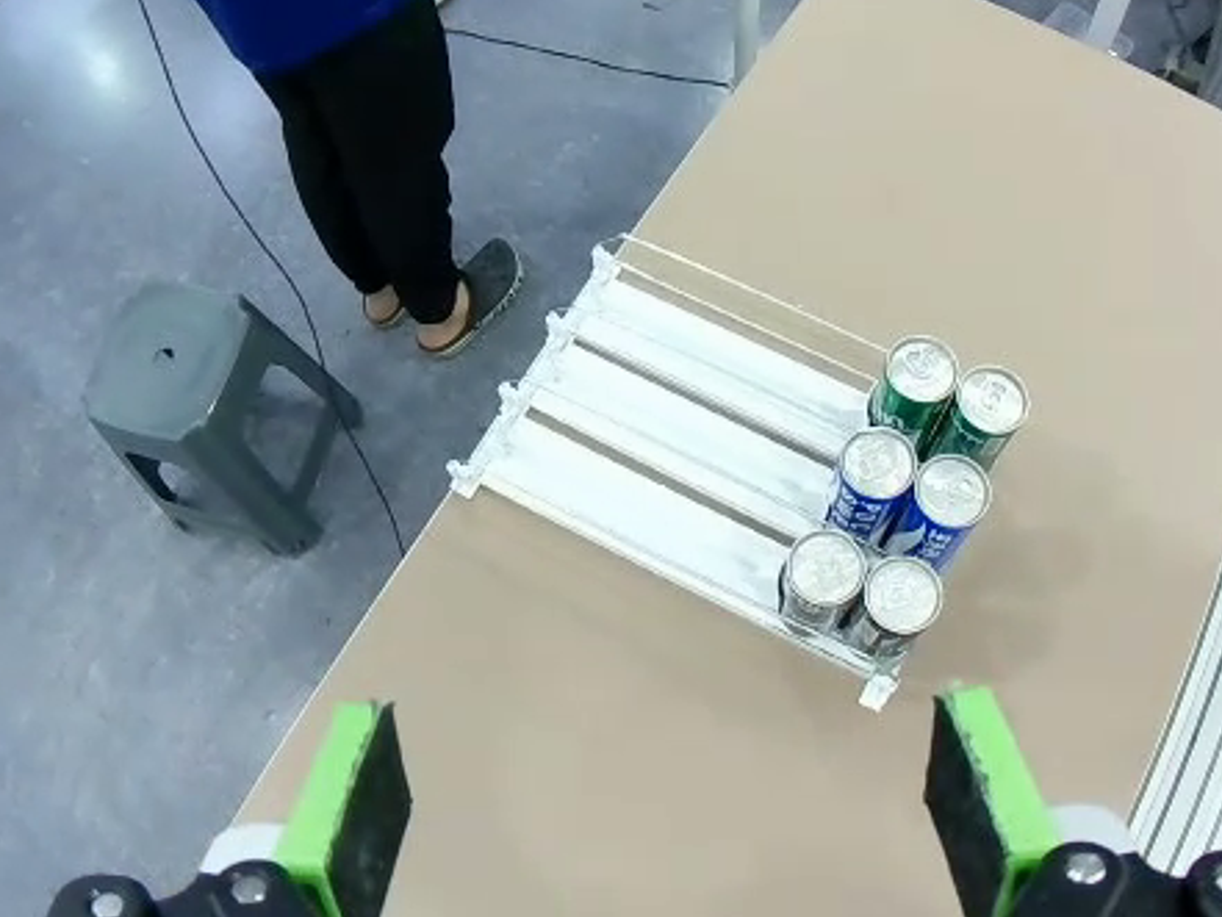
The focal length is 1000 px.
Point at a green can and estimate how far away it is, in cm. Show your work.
Location: (915, 394)
Edge pixels: (882, 376), (947, 405)
Apparent size = √((947 - 882)² + (405 - 376)²) = 71 px
True size ≈ 5.0 cm
Depth = focal length × true size / apparent size = 1000 × 5.0 / 71 = 70.4 cm
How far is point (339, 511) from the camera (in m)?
1.73
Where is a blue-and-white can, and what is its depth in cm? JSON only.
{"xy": [951, 494], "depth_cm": 63.3}
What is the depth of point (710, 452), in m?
0.80
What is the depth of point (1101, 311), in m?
0.85
